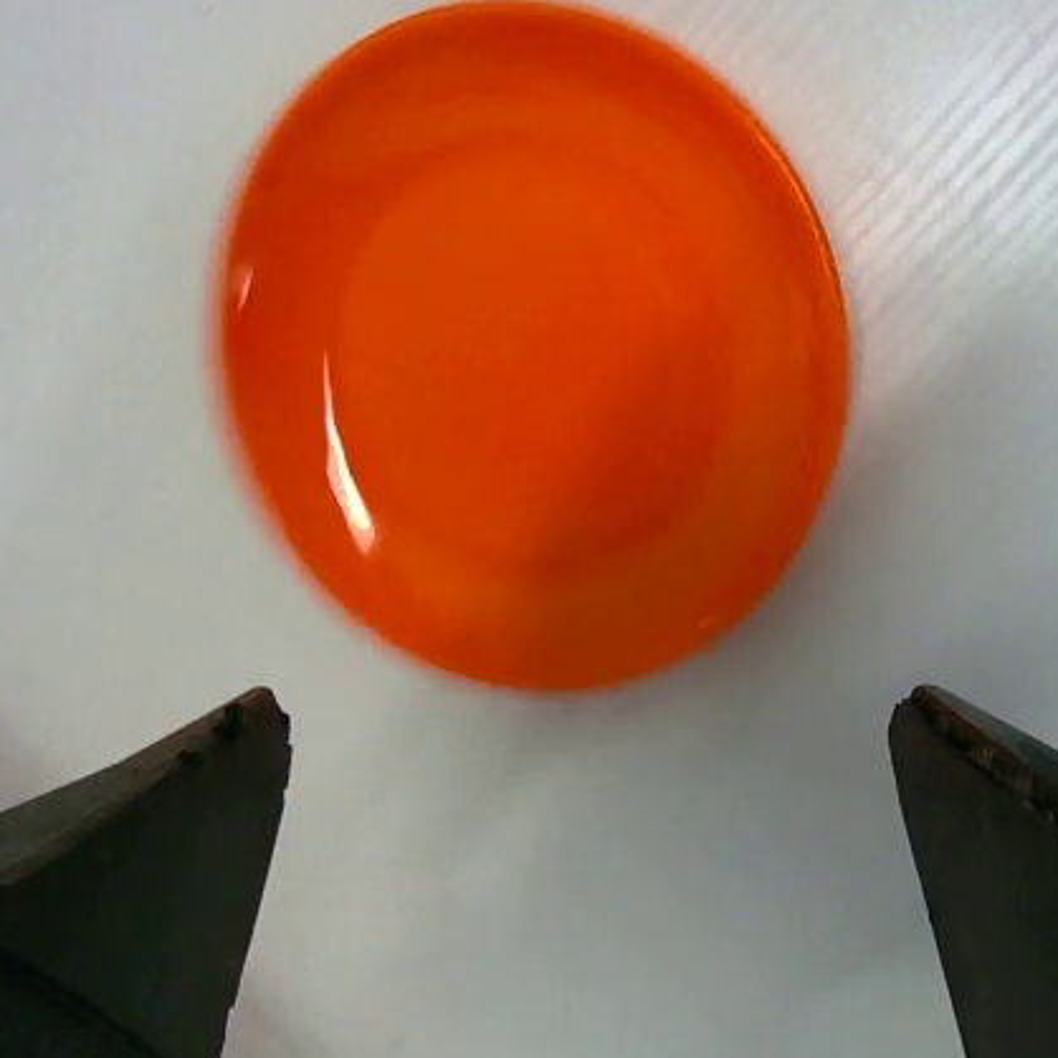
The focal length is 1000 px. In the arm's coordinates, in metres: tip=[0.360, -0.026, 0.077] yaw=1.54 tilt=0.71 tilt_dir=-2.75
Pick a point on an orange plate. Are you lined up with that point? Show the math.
Orange plate: pixel (532, 320)
Spot straight below the gripper: (706, 589)
Error right in the image: about -0.037 m
Error up in the image: about 0.059 m
Image right, in the arm's axes = (cos(yaw), sin(yaw)) = (cos(1.54), sin(1.54)) = (0.031, 1.000)
Image up, in the arm's axes = (-sin(yaw), cos(yaw)) = (-1.000, 0.031)
Move = error right * image right + error up * image up = -0.037 * (0.031, 1.000) + 0.059 * (-1.000, 0.031) = (-0.060, -0.035) m
Target = tip + move = (0.360, -0.026) + (-0.060, -0.035) = (0.300, -0.061) m
Distance to move = sqrt((-0.060)^2 + (-0.035)^2) = 0.069 m
Lined up (within 0.02 m)? 0.069 >= 0.02, so no
